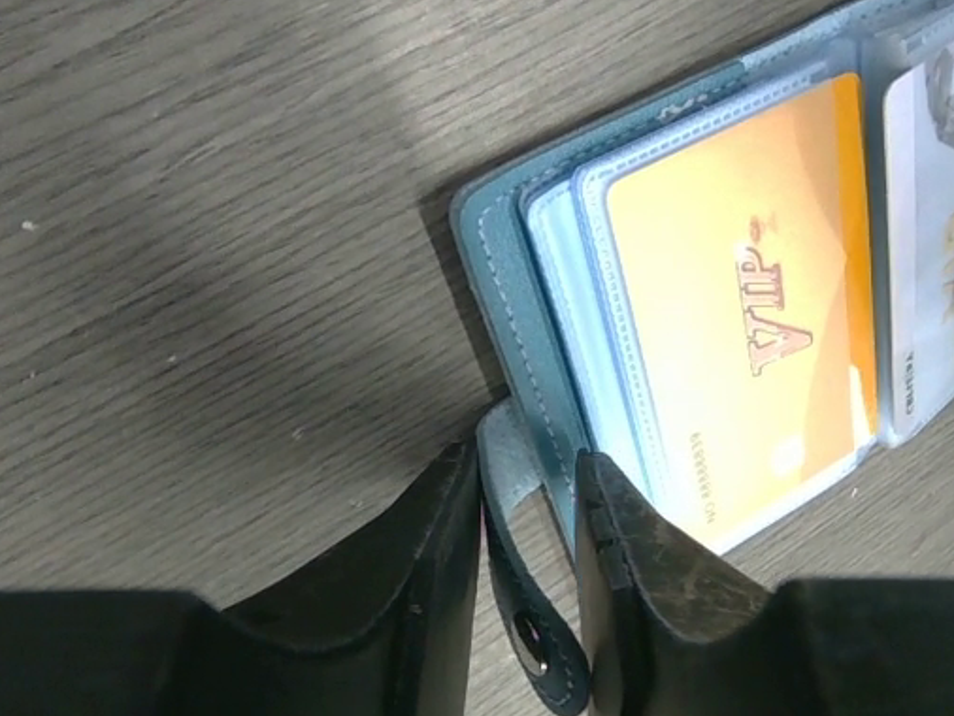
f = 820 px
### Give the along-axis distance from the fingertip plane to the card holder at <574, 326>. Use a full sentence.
Along the gripper's pointing direction, the card holder at <574, 326> lies ahead of the fingertips by 10 millimeters.

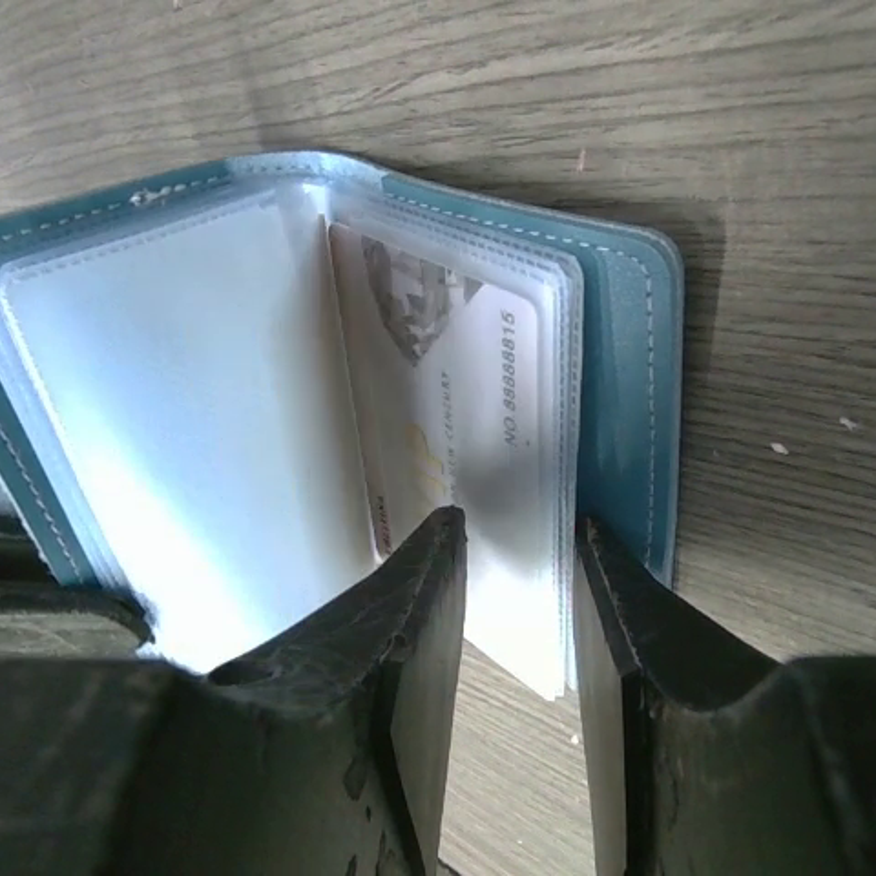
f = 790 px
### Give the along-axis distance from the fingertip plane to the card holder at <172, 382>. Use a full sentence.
Along the gripper's pointing direction, the card holder at <172, 382> lies ahead of the fingertips by 16 millimeters.

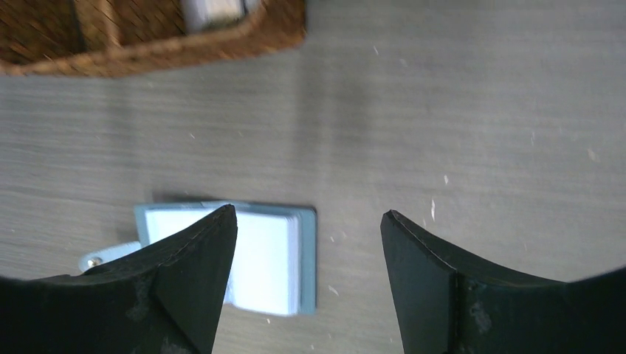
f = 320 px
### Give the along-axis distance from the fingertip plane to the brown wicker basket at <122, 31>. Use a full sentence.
Along the gripper's pointing direction, the brown wicker basket at <122, 31> lies ahead of the fingertips by 118 millimeters.

